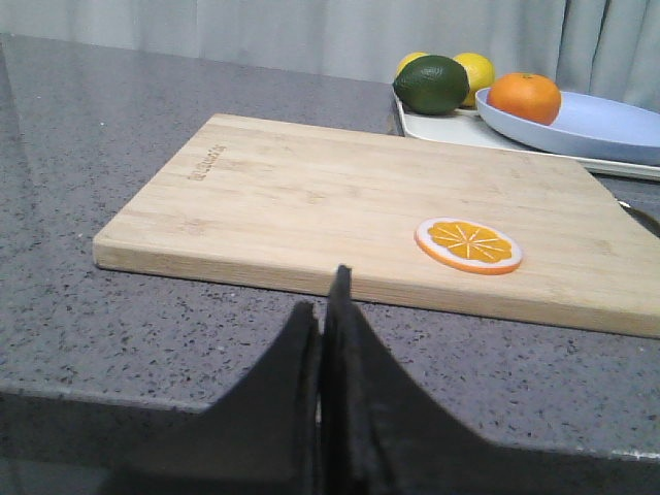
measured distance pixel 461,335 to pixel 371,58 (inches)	23.3
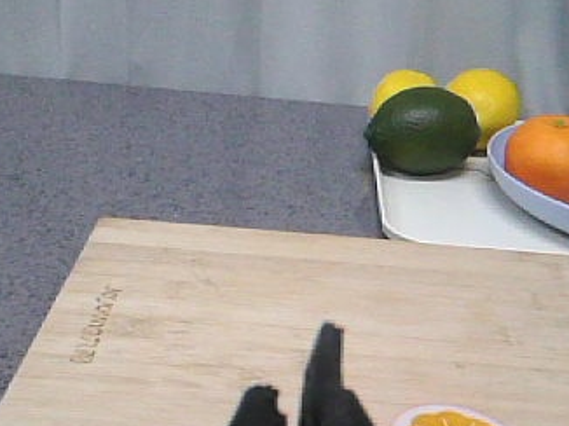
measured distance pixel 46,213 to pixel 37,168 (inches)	3.2
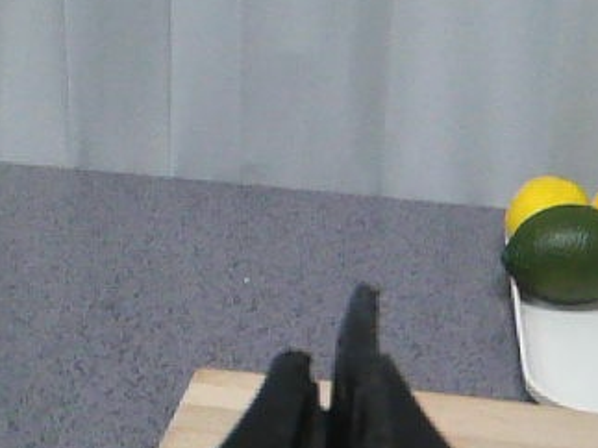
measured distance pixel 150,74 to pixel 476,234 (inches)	12.0
